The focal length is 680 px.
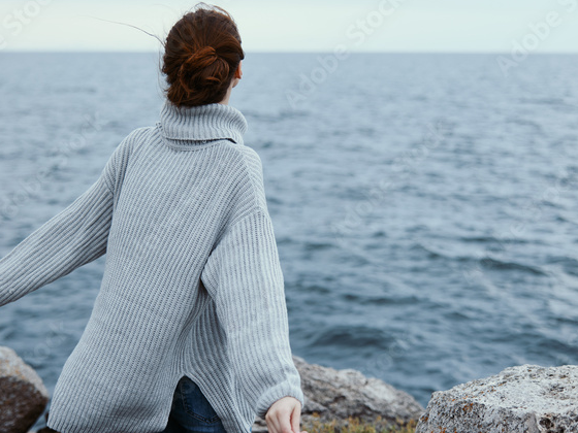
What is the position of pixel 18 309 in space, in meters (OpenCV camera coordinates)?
(-5.74, 1.98, 14.38)

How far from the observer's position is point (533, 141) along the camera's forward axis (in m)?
37.0

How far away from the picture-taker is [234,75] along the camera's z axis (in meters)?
2.67

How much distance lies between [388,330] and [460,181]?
1482 cm

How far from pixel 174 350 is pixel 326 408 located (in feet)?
14.2

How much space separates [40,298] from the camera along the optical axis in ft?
49.3

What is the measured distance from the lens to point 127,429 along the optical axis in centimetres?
262

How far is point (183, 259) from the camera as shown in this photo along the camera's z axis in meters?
2.57

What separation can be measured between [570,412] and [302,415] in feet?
11.5

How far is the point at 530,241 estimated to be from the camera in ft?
61.2

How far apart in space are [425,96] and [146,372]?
232ft

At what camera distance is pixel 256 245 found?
2.52 m

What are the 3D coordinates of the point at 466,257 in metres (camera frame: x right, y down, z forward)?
(4.52, 1.04, 17.63)

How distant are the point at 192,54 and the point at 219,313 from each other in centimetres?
96

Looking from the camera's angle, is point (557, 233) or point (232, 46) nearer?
point (232, 46)

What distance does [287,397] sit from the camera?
86.6 inches

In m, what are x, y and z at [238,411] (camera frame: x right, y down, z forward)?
(-0.19, 0.74, 2.61)

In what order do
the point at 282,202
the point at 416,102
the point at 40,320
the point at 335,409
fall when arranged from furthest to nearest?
the point at 416,102, the point at 282,202, the point at 40,320, the point at 335,409

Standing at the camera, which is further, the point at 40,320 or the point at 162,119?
the point at 40,320

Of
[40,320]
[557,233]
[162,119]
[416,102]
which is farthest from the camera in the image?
[416,102]

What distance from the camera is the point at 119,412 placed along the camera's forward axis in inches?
100

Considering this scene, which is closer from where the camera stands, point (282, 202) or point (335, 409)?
point (335, 409)

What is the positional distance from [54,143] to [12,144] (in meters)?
2.12
